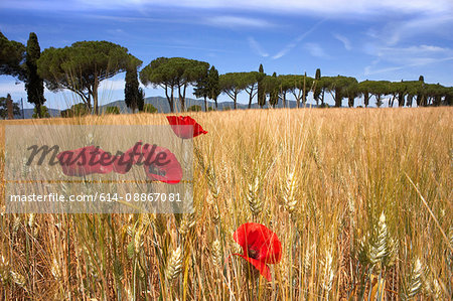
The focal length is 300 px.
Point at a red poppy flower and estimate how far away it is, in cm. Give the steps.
Position in the image: (259, 247)
Edge pixels: (244, 223), (270, 280)
Span in the image = sqrt((270 - 244)**2 + (280 - 223)**2) = 63 px
True span ~ 8.0 cm
Depth = focal length * true span / span in the image = 300 * 8.0 / 63 = 38.1 cm
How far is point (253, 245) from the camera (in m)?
0.414
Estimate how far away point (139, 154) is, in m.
0.498
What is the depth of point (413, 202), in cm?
59.4
